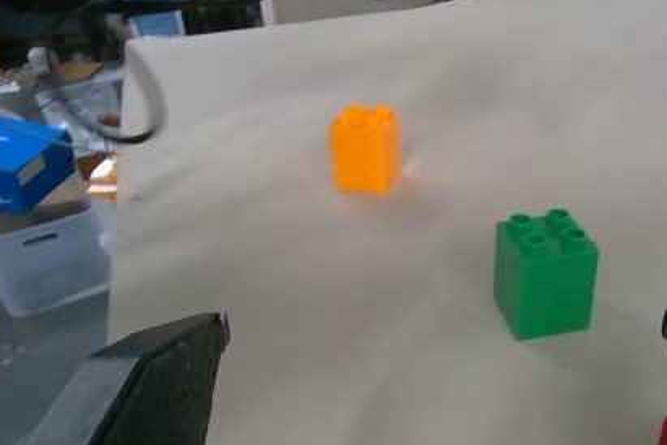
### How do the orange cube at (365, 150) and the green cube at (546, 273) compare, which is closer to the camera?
the green cube

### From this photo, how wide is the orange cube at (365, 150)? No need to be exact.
4 centimetres

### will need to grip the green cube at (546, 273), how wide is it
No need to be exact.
4 centimetres

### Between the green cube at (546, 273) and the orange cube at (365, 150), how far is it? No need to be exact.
15 centimetres

